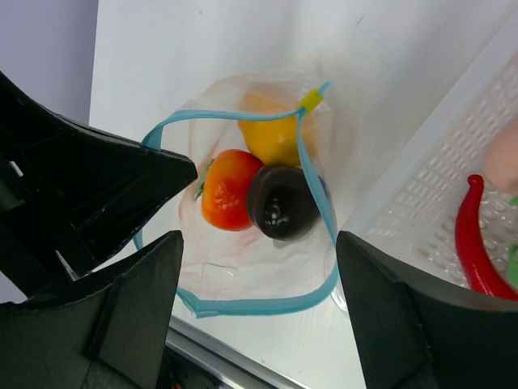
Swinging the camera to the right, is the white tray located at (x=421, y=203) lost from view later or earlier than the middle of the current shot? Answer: later
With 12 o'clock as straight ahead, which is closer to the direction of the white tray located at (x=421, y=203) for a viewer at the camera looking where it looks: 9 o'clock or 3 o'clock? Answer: 3 o'clock
